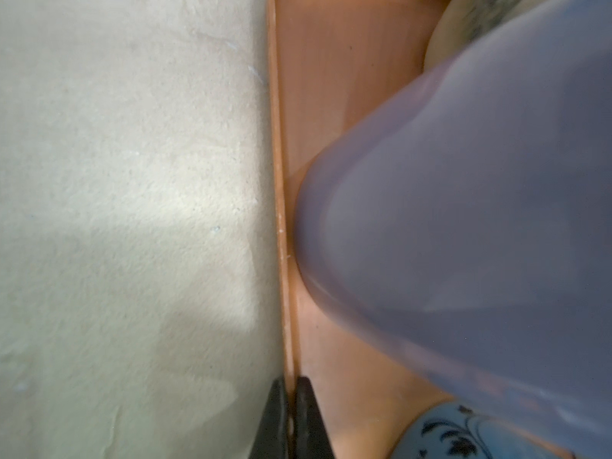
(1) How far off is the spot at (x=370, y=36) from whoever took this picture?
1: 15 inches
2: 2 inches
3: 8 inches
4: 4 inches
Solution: 4
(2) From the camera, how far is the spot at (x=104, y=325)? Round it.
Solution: 3 inches.
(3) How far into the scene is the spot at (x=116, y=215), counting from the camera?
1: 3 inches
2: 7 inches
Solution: 1
